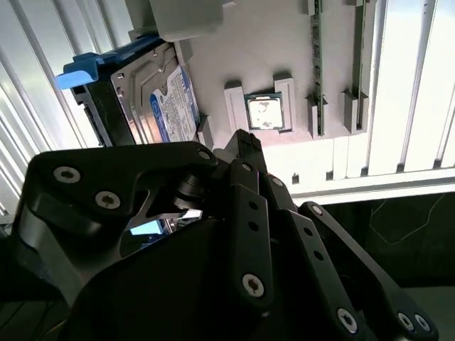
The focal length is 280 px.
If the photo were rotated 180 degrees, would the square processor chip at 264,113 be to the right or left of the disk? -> left
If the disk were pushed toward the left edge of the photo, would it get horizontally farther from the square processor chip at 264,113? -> yes
